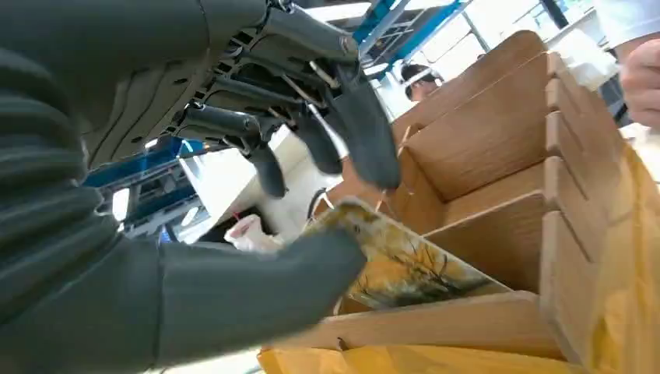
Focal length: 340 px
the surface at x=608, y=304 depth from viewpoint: 9 centimetres.
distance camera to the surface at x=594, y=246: 10 centimetres.
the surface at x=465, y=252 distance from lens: 13 centimetres.
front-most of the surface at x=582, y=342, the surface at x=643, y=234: The surface at x=582, y=342.
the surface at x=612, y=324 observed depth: 9 centimetres.
